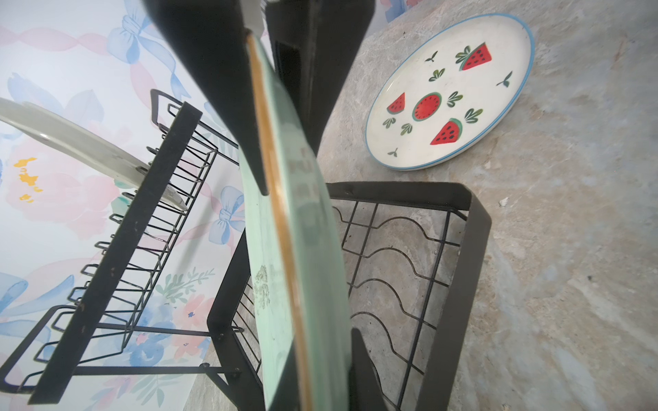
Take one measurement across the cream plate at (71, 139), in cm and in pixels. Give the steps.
Physical size ~ 2.7 cm
Opposite edges: (64, 153), (78, 125)
Size in pixels = sqrt((78 - 64)**2 + (153 - 125)**2) = 31 px
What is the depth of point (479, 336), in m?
0.19
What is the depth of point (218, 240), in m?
0.59
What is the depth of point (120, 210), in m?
0.48
